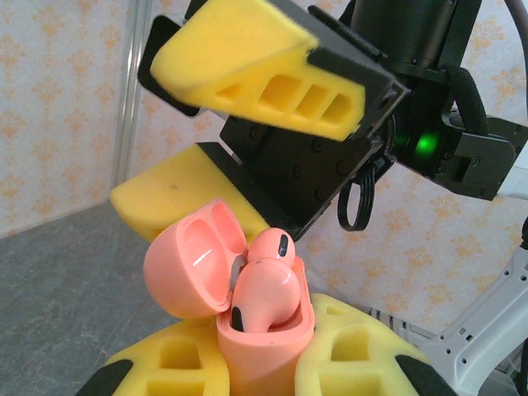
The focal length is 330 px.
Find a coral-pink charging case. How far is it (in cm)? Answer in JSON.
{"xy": [190, 259], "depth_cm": 6.4}
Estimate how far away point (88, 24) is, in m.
0.652
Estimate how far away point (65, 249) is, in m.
0.649
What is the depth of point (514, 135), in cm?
21.6
